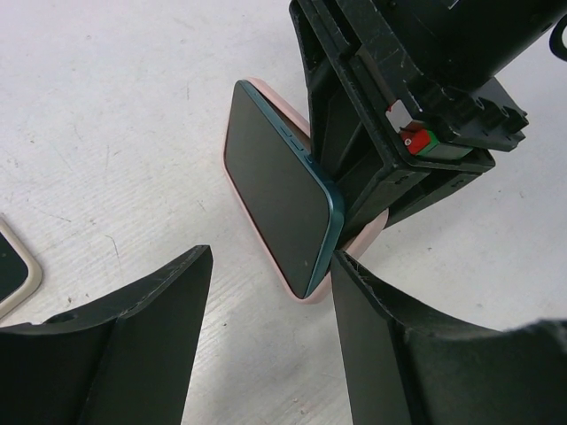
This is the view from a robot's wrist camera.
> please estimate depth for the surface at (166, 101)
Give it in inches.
11.8 in.
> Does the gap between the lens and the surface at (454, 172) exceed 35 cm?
Nope.
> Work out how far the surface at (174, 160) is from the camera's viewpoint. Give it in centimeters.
27.8 cm.
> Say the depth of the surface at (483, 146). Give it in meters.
0.127 m.
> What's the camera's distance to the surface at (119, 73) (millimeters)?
305 mm.
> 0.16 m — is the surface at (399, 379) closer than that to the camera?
Yep.
